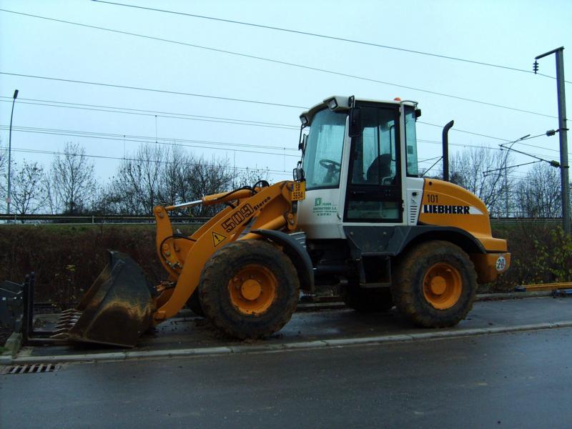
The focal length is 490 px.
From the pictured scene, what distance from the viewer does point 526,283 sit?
1270 cm

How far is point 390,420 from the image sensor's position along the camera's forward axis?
403cm

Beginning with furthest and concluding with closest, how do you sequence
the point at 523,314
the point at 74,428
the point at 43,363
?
the point at 523,314
the point at 43,363
the point at 74,428

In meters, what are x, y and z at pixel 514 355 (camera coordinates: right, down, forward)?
(2.86, 1.77, 6.07)

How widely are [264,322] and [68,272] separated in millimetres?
4822

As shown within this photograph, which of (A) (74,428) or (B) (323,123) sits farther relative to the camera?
(B) (323,123)

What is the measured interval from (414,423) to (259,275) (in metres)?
3.19

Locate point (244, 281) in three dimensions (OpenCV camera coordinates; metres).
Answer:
(-0.56, 0.91, 6.59)

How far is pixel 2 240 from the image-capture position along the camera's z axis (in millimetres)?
9312

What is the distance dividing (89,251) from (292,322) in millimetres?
4360

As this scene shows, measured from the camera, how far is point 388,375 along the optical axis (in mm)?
5281

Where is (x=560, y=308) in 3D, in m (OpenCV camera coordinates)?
(5.40, 1.85, 9.55)

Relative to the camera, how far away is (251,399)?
4508 mm

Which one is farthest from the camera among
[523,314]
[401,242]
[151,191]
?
[151,191]

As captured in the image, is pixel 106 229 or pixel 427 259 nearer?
pixel 427 259

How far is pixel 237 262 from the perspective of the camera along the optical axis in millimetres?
6406

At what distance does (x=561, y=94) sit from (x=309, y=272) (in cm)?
1010

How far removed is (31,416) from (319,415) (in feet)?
7.91

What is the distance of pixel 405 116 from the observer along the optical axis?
7.62 metres

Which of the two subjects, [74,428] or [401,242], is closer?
[74,428]

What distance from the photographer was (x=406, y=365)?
564 cm

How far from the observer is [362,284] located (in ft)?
24.0

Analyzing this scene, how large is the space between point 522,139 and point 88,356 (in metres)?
19.9
